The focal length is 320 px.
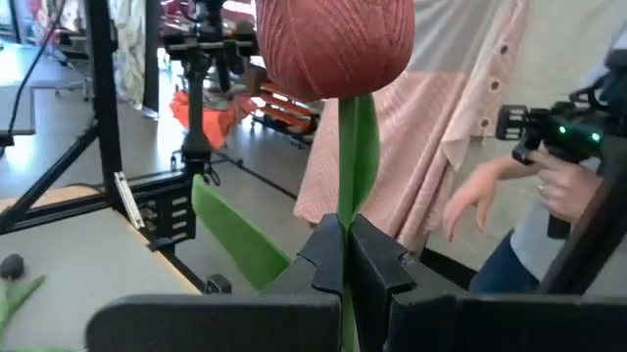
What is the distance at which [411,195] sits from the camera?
195.9 centimetres

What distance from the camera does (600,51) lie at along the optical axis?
55.18 inches

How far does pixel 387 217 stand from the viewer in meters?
2.136

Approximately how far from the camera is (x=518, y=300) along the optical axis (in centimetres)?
3.5

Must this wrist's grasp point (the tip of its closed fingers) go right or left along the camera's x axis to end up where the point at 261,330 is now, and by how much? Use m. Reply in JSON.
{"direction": "left", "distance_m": 0.016}

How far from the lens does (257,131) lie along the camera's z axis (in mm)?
4422

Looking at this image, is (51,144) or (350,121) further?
(51,144)

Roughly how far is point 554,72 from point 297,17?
1.904 m

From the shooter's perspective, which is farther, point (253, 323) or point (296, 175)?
point (296, 175)

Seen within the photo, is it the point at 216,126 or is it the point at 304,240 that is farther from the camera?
the point at 216,126

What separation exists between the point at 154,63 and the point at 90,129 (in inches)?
147.96

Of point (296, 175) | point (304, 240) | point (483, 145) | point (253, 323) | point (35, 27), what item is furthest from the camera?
point (35, 27)

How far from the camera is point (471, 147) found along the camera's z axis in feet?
5.776

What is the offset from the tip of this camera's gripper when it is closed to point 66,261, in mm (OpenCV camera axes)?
(-510, 146, 518)

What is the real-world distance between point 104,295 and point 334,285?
67.4 cm

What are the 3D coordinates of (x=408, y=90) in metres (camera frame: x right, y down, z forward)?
(0.551, -0.532, 1.893)

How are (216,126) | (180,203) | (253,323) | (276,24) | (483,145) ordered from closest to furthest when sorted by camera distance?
1. (253,323)
2. (276,24)
3. (180,203)
4. (483,145)
5. (216,126)

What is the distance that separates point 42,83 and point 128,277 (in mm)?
4693

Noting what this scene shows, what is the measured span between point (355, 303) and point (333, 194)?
2.466 metres

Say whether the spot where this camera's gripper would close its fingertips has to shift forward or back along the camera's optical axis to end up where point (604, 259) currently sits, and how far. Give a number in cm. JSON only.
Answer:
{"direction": "forward", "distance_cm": 10.9}

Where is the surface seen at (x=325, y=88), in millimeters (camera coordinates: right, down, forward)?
(3, -25, 87)

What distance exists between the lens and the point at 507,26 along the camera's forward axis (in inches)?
59.70

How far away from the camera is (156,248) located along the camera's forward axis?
2.349ft

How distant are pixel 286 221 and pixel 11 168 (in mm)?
2138

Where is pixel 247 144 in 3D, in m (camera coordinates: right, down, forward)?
(-0.847, -0.433, 3.924)

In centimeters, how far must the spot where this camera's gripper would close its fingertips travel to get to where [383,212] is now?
213.2

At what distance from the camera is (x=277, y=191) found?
9.953ft
